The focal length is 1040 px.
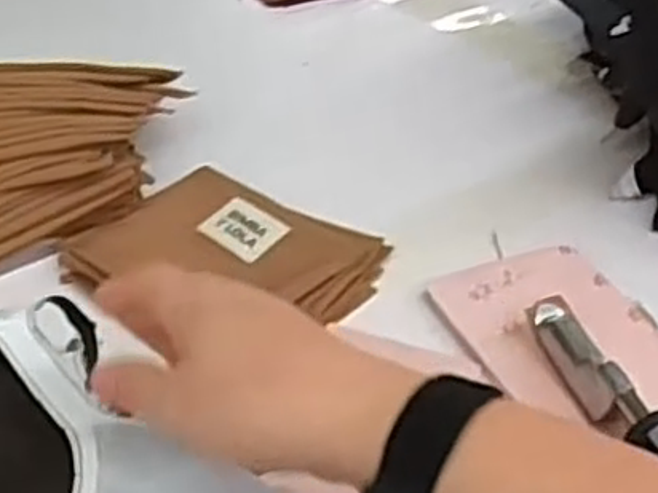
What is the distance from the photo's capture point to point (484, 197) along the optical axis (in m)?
0.781

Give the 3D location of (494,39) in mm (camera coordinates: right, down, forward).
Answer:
(164, -206, 1030)

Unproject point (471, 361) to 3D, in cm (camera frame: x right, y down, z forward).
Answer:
(8.8, 7.1, 64.8)

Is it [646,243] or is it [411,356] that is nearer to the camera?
[411,356]

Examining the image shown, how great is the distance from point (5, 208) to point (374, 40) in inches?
18.78

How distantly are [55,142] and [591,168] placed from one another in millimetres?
405

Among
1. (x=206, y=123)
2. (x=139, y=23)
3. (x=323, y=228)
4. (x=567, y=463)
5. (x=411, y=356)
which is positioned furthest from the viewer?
(x=139, y=23)

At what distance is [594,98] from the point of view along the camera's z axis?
90.1 cm

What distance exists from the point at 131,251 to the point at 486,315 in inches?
9.89

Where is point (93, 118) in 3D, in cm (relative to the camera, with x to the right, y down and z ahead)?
(-16.6, -9.0, 73.0)

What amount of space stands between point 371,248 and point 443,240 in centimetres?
5.7

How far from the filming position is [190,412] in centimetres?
36.7

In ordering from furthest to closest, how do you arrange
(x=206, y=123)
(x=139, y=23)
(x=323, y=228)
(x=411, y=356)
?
(x=139, y=23)
(x=206, y=123)
(x=323, y=228)
(x=411, y=356)

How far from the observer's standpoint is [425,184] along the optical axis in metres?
0.805

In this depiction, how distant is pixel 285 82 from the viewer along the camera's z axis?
98.5 cm

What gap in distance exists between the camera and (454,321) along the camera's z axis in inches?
26.59

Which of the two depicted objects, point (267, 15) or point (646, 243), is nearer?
point (646, 243)

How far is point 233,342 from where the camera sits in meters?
0.364

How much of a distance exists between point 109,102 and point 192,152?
0.152m

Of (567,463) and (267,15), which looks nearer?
(567,463)

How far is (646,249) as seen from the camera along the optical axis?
737 mm

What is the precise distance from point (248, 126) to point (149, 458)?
515 mm

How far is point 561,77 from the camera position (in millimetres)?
942
